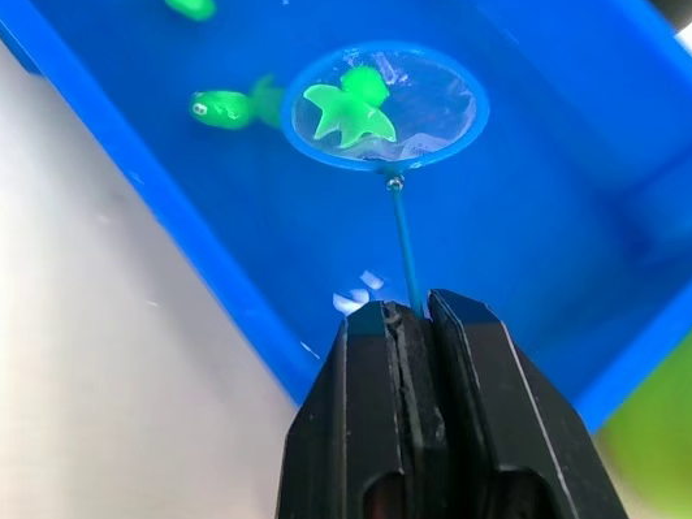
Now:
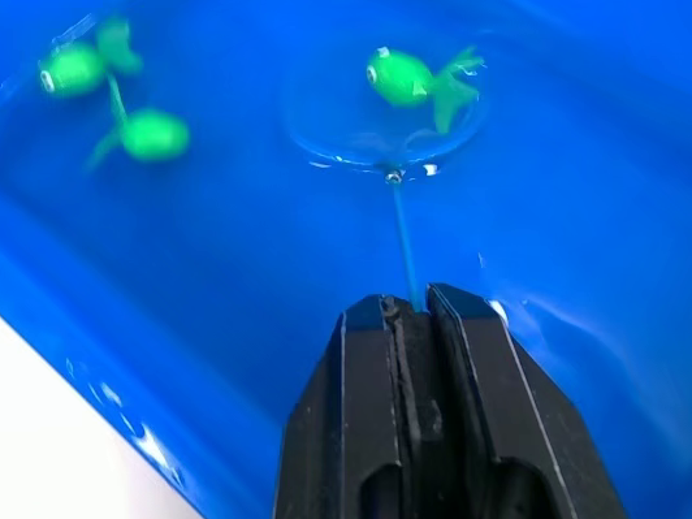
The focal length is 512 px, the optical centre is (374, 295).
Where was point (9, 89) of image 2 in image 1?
out of view
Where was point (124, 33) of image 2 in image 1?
out of view
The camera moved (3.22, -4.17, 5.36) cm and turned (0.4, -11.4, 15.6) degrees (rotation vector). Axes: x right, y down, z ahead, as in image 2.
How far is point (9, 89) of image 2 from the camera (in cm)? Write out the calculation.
Match in image 1: out of view, so can't triangulate
Estimated depth ≈ 17.6 cm
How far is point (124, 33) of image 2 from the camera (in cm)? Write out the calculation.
Match in image 1: out of view, so can't triangulate
Estimated depth ≈ 18.2 cm
